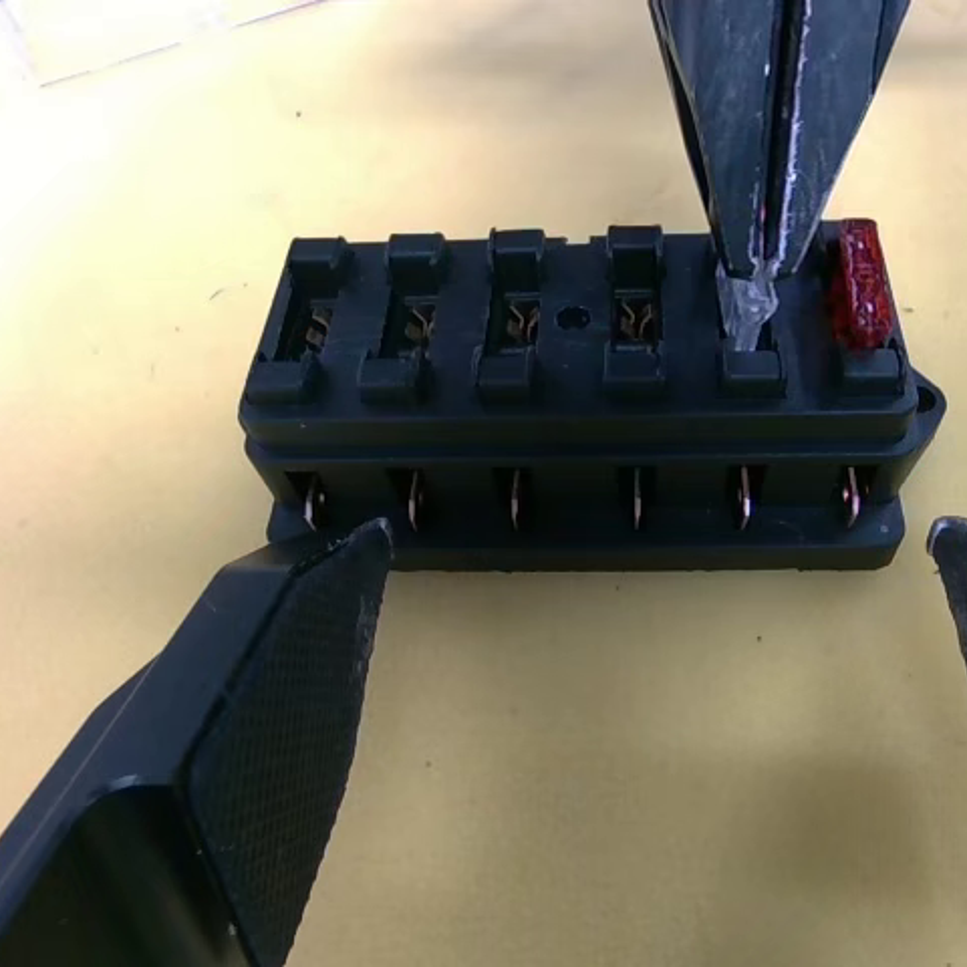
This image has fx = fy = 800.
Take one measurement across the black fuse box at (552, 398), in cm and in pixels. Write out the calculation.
True size ≈ 10.2 cm
Endpoints: (242, 402), (941, 394)
Size in pixels = √((941 − 242)² + (402 − 394)²) = 699 px
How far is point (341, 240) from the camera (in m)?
0.119
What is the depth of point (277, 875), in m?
0.067
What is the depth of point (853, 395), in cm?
10.1
